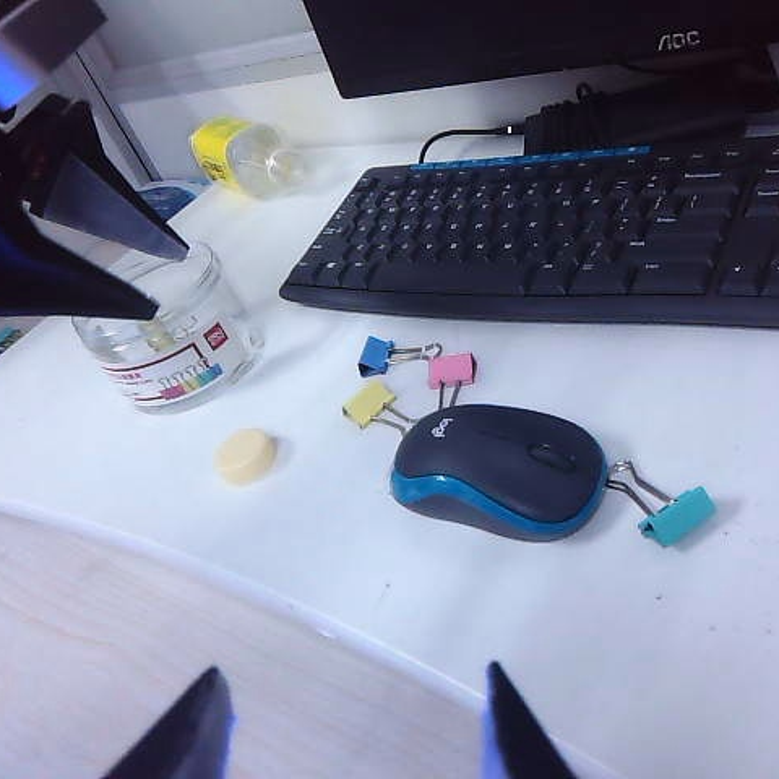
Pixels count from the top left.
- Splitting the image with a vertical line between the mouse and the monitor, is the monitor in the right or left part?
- left
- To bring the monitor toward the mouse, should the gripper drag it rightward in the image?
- yes
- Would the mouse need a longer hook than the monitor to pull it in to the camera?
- no
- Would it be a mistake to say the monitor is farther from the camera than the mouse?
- no
